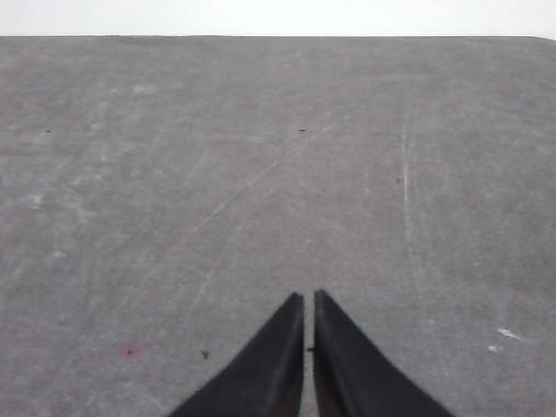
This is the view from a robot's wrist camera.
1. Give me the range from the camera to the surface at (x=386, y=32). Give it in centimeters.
67.6 cm.
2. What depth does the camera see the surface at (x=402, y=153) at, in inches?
16.3 in.
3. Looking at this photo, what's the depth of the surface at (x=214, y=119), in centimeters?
47.0 cm.
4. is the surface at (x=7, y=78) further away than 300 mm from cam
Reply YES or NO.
YES.
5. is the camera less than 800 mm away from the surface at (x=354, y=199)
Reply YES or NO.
YES.
